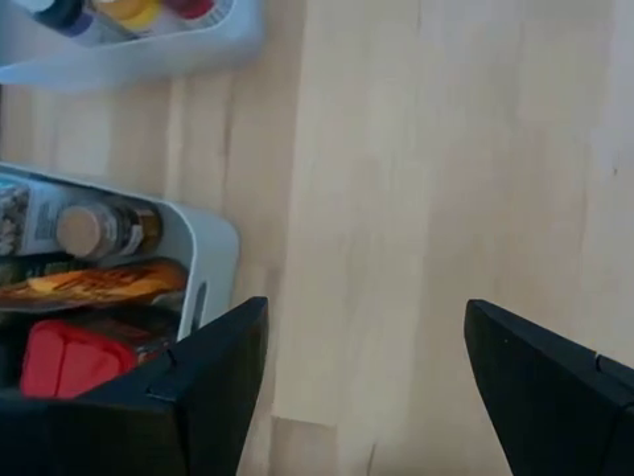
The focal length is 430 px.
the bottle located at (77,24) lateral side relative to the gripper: left
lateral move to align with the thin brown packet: 12 cm left
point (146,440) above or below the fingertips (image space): below
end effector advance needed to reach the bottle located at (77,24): 17 cm
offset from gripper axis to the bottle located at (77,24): 15 cm left, 9 cm up
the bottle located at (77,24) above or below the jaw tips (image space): above
